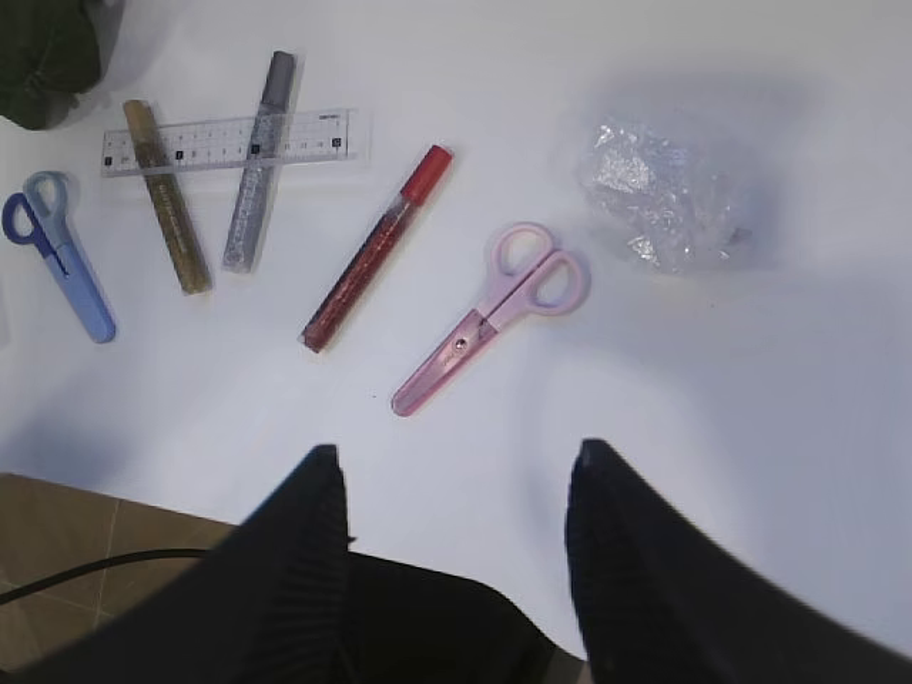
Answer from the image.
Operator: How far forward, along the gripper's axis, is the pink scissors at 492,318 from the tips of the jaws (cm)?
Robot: 22.6
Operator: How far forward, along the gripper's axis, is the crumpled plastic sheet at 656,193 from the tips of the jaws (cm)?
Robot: 21.0
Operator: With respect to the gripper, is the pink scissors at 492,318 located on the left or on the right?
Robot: right
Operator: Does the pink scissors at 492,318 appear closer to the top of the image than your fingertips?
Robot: yes
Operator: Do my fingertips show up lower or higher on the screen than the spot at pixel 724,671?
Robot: higher
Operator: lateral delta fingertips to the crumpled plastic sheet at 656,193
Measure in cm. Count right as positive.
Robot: 9.7
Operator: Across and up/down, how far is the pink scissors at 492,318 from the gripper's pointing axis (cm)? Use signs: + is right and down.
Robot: (2.5, 7.7)
